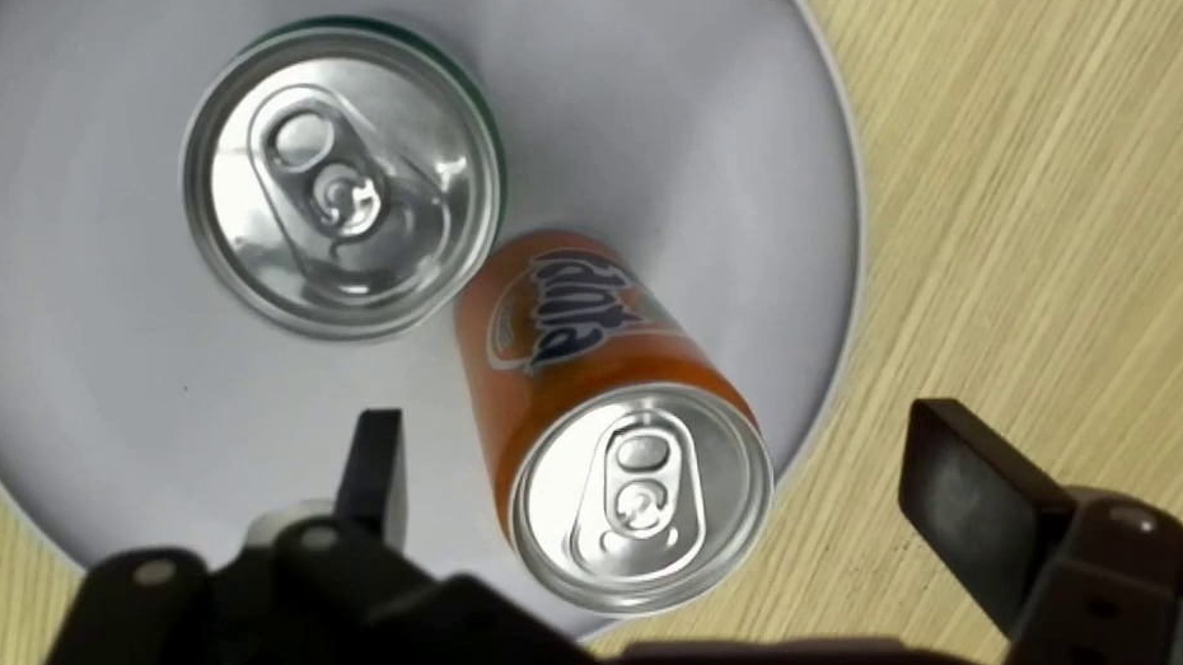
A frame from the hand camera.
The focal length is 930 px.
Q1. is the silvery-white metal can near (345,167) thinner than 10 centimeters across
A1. Yes.

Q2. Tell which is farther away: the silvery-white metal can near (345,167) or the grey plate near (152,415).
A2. It would be the grey plate.

